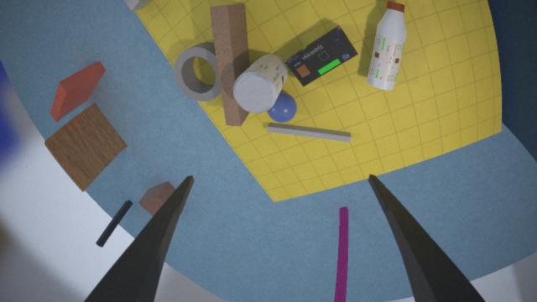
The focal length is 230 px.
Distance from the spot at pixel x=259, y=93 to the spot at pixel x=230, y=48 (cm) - 8.9 cm
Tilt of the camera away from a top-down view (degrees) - 40 deg
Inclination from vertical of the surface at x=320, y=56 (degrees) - 90 deg
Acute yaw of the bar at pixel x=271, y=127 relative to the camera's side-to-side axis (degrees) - 0 deg
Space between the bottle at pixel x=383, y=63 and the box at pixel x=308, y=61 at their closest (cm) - 2.7 cm
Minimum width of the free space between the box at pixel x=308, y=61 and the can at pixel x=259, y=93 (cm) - 1.0 cm
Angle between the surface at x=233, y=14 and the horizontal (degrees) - 90 deg
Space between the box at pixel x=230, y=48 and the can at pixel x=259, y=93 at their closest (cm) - 0.9 cm
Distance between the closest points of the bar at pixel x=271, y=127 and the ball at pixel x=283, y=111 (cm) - 2.5 cm
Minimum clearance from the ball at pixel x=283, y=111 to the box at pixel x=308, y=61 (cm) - 3.5 cm
